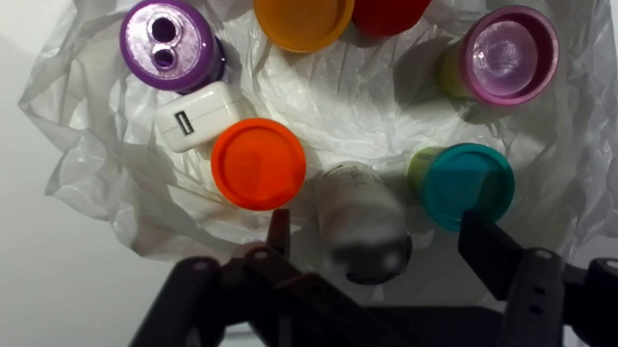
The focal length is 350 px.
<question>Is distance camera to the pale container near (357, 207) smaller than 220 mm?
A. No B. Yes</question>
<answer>B</answer>
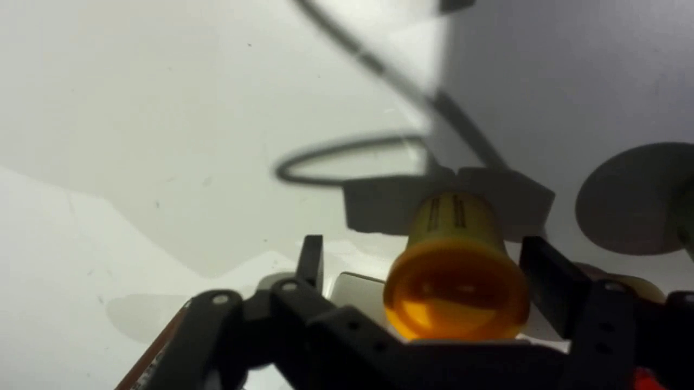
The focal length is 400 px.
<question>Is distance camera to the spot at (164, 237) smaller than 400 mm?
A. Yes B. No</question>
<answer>A</answer>
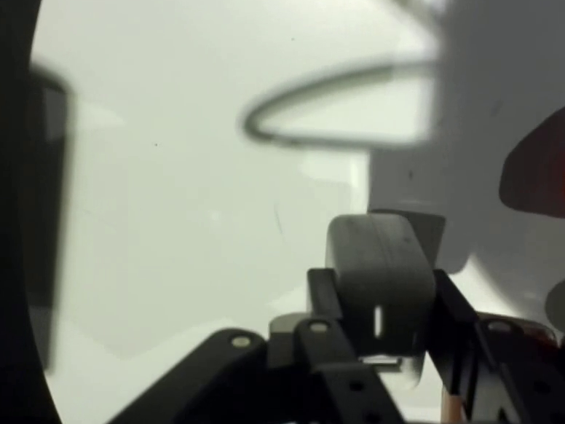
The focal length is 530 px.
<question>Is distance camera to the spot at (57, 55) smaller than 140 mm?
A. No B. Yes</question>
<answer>A</answer>
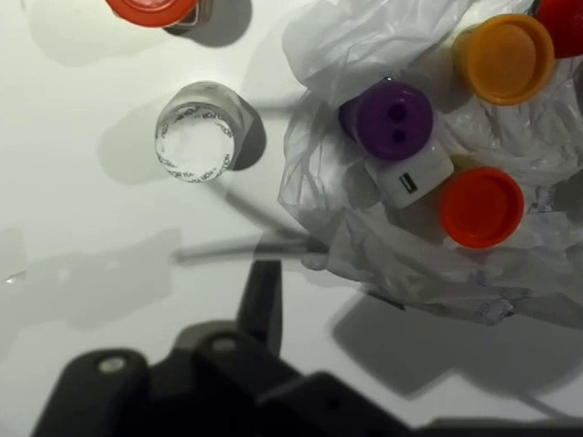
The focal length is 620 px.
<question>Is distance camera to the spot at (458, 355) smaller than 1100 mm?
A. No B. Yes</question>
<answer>B</answer>
